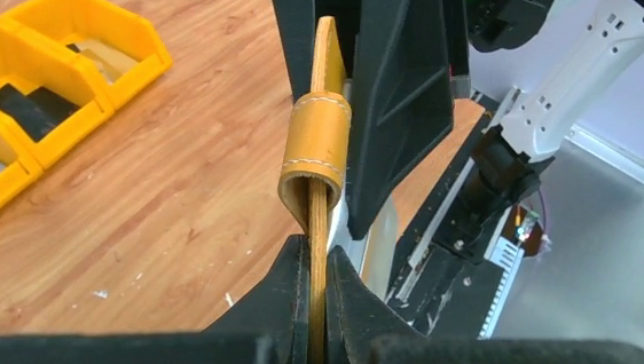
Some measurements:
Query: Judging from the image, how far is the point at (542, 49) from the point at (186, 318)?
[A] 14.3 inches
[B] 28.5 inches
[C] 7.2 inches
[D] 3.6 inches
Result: [B]
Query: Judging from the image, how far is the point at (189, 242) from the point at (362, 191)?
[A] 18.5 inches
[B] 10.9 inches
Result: [A]
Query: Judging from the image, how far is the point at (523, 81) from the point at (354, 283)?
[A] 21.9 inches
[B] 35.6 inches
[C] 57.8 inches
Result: [B]
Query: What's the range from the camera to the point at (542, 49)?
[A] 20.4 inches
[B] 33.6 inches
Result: [B]
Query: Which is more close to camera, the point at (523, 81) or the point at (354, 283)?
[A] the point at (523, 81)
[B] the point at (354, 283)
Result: [B]
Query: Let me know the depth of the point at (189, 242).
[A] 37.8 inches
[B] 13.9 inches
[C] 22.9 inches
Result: [C]
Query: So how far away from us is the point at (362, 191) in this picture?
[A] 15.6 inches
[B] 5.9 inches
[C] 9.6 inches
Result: [B]
